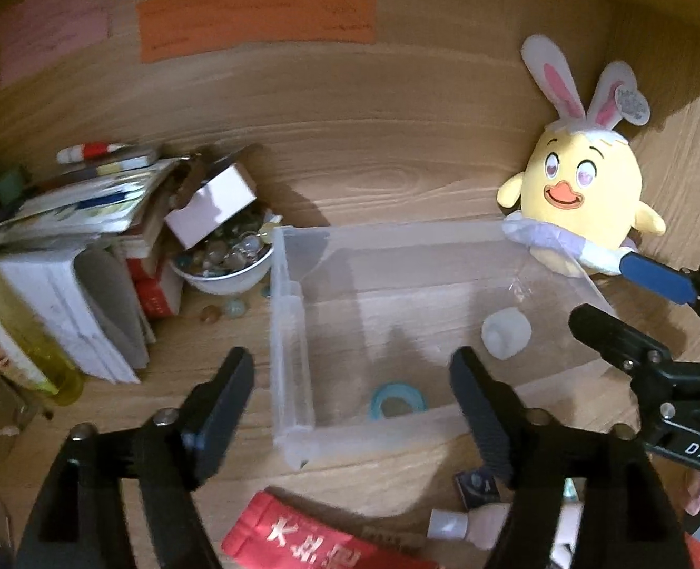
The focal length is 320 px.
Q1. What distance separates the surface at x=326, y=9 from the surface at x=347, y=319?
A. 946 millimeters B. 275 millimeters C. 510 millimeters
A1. B. 275 millimeters

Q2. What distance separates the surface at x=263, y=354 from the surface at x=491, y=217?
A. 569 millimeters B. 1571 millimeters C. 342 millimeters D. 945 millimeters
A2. C. 342 millimeters

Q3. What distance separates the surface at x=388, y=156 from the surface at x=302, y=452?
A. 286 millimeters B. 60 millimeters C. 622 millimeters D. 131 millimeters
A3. A. 286 millimeters

